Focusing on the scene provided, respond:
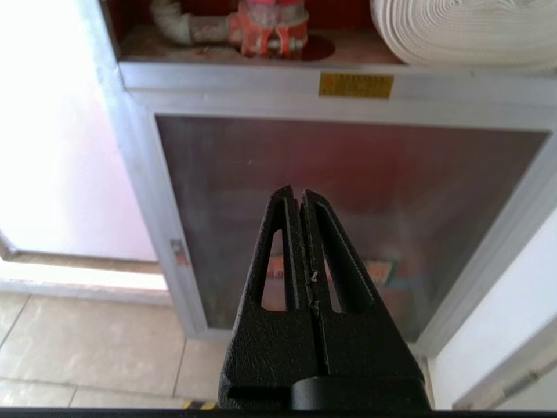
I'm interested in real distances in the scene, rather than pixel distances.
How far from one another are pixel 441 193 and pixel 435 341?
523mm

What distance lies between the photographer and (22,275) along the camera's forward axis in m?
1.25

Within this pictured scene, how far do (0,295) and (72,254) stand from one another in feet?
1.26

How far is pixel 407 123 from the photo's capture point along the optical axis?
519mm

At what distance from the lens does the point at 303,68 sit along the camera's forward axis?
0.48 metres

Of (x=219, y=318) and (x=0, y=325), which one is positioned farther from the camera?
(x=0, y=325)

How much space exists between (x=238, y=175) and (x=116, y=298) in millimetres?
914

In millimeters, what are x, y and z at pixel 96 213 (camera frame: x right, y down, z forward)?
(-508, 12, 1037)

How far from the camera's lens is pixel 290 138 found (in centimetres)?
55.3

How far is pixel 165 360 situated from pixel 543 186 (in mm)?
1087

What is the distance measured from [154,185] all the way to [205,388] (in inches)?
29.35

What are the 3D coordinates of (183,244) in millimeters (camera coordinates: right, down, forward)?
(-190, 71, 754)

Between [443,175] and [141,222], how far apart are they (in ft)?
2.62

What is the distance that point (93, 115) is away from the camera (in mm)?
805

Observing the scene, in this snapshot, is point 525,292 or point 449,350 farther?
point 449,350

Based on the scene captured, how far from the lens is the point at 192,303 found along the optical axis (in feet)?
3.01

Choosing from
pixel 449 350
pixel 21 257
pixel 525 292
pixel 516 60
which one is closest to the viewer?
pixel 516 60

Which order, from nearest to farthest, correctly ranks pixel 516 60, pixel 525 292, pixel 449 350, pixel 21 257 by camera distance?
pixel 516 60 < pixel 525 292 < pixel 449 350 < pixel 21 257

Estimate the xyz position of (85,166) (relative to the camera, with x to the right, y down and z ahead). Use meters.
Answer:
(-0.472, -0.105, 0.911)

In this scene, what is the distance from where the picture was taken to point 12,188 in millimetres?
989

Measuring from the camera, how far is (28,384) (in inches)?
43.71

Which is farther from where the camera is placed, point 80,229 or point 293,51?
point 80,229

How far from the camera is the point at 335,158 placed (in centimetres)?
57.6
